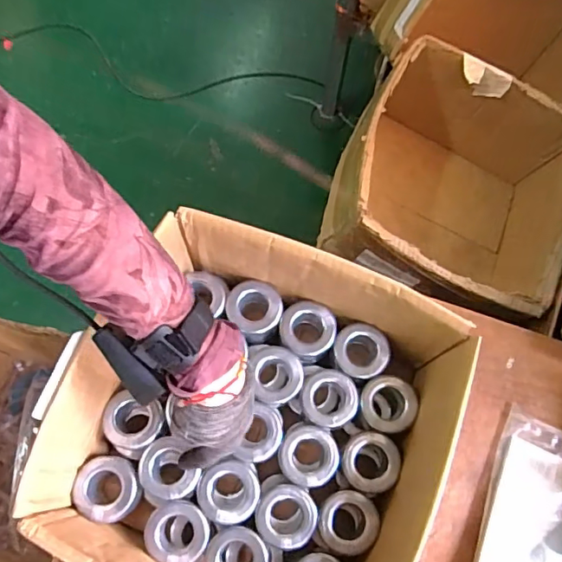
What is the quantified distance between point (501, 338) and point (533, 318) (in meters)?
0.10

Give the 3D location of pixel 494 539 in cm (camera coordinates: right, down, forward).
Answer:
(23.8, 28.8, 54.2)

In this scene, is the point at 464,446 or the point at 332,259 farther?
the point at 464,446

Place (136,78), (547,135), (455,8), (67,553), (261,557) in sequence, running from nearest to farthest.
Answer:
(67,553), (261,557), (547,135), (455,8), (136,78)

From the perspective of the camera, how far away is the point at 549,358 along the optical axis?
0.64 meters

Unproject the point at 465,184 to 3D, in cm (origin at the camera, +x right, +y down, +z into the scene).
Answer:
(32.6, -16.7, 92.5)

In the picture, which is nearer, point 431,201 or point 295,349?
point 295,349

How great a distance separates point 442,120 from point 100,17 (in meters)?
1.49

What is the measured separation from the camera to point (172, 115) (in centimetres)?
157.5

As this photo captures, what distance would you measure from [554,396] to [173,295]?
50.5 centimetres

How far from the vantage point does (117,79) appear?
1.60 metres

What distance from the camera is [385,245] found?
679 mm

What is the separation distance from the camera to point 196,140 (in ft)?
5.15

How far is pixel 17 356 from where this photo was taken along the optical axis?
2.828 ft

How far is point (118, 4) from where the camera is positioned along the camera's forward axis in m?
1.87

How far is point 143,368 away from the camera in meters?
0.39

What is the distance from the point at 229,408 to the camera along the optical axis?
39.2 cm

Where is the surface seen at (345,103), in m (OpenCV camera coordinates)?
(0.190, -0.508, 1.548)

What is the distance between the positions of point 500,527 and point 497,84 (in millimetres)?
622

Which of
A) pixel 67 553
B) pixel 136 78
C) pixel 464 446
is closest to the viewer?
pixel 67 553

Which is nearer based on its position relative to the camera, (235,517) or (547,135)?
(235,517)

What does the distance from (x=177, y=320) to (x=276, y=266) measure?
187mm

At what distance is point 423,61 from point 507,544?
67.5 centimetres
